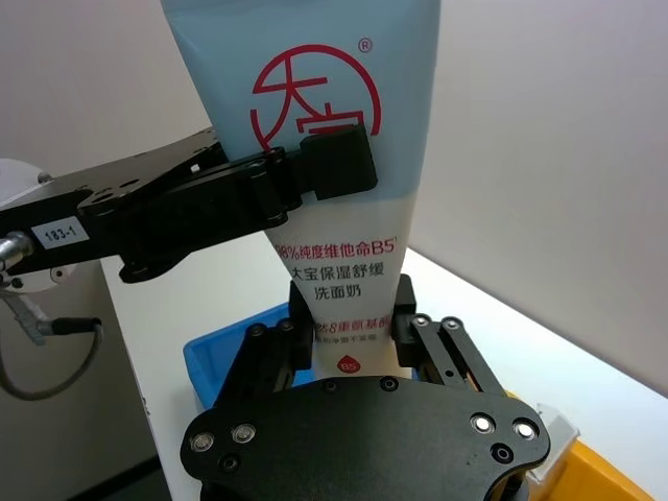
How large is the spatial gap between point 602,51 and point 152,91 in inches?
27.97

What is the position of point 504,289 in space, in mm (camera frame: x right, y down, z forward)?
(260, 60, 625)

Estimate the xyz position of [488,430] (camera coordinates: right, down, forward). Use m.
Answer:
(0.041, 0.048, 0.108)

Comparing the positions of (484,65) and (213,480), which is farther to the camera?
(484,65)

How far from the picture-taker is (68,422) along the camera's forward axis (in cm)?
98.6

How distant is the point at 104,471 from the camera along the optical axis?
1.104 m

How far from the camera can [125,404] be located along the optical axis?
3.452 feet

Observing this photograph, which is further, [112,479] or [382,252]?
[112,479]

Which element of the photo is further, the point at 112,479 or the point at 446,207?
the point at 112,479

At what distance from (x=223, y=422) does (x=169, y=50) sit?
80.7 cm

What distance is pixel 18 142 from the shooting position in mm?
701

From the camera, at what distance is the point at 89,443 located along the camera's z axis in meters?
1.041

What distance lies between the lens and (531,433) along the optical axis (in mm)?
107

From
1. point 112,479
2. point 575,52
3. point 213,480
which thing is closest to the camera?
point 213,480

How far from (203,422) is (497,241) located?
22.50 inches

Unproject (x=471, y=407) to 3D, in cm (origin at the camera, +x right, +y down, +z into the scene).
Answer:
(3.8, 4.3, 11.2)

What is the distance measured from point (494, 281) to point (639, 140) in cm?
28.1

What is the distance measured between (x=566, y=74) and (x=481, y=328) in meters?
0.335

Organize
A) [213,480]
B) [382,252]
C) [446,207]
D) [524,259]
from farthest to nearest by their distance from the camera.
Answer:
1. [446,207]
2. [524,259]
3. [382,252]
4. [213,480]

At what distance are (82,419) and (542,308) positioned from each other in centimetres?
106.3

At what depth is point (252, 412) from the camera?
114 mm

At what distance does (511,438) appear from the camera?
0.104 m

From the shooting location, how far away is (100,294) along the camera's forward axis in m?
0.901
